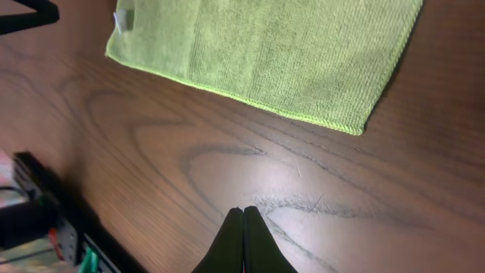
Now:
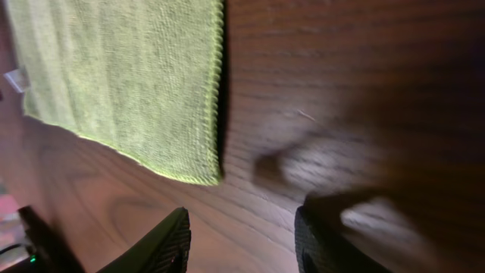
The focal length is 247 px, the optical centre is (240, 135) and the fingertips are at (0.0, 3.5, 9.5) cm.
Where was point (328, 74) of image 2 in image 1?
out of view
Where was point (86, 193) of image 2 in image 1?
[152, 141]
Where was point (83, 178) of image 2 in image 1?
[155, 126]
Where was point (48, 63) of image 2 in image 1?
[168, 14]
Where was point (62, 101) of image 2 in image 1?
[170, 50]
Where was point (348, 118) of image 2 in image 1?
out of view
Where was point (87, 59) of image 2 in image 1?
[236, 20]
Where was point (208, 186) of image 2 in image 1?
[346, 136]
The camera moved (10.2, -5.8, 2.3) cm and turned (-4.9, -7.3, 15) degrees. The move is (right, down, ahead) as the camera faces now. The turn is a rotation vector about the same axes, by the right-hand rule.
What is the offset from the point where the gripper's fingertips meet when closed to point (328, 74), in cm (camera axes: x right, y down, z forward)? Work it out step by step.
In image 1: out of view, so can't triangulate
Depth ≈ 7.6 cm
Right of the camera = (x - centre x) * depth / focal length = (328 - 240) * 7.6 / 247 = 2.7 cm
Down from the camera = (y - centre y) * depth / focal length = (74 - 135) * 7.6 / 247 = -1.9 cm
From the fingertips = (right, down, depth) - fingertips = (2.7, -1.9, 7.6) - (0.0, 3.5, 9.5) = (2.7, -5.4, -1.9) cm
Would the fingertips close on that exact spot? no
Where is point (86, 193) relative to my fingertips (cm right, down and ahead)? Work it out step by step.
In image 1: (152, 141)
Lens distortion: small
Corrected for the turn = (152, 141) rotated by (4.9, 7.3, -15) degrees = (188, 138)
Parallax in x = 188 - 86 = 102 px
Pixels from centre = 188 - 240 = -52 px
Depth = (focal length * move right - pixels from centre * move ahead) / parallax = (247 * 10.2 - (-52) * 2.3) / 102 = (2519.4 - (-119.6)) / 102 = 2639 / 102 = 25.9 cm
Right of the camera ≈ -16.3 cm
Down from the camera ≈ 6.2 cm
From the fingertips = (right, down, depth) - fingertips = (-16.3, 6.2, 25.9) - (0.0, 3.5, 9.5) = (-16.3, 2.7, 16.4) cm
Would the fingertips close on that exact spot? no
